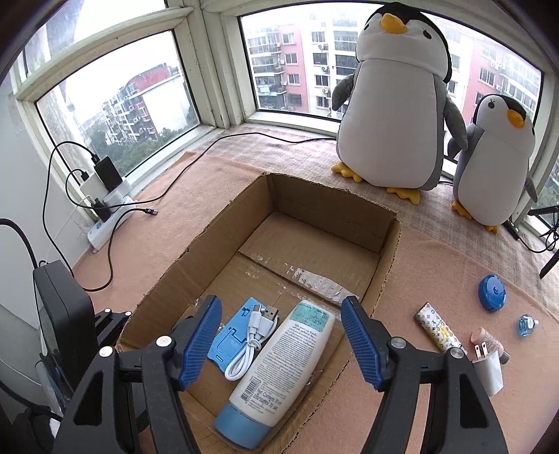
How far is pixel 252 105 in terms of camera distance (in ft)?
1.60

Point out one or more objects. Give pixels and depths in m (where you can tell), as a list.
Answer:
- power strip (108,224): 0.312 m
- blue cap (492,292)
- tube (438,332): 0.162 m
- blue stand (232,337): 0.189 m
- box (377,272)
- white cable (250,344)

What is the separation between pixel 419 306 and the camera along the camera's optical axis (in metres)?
0.19

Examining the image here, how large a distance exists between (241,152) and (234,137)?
0.304ft

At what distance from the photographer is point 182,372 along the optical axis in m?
0.06

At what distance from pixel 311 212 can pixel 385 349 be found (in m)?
0.20

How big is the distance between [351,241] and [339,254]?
0.076 feet

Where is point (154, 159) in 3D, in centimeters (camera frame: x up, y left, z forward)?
(20.1, 30.3, 42.7)

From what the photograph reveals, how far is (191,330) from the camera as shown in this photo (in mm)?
80

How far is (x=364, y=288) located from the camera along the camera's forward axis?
0.21 meters

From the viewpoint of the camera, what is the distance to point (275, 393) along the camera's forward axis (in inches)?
5.37

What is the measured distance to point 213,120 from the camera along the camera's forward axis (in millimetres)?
495

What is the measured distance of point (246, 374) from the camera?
152 mm

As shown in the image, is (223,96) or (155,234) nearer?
(155,234)

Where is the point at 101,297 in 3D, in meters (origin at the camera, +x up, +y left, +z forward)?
(-0.087, 0.284, 0.246)

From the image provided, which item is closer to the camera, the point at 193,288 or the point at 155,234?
the point at 193,288

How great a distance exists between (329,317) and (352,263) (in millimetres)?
76

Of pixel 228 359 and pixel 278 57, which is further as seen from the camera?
pixel 278 57
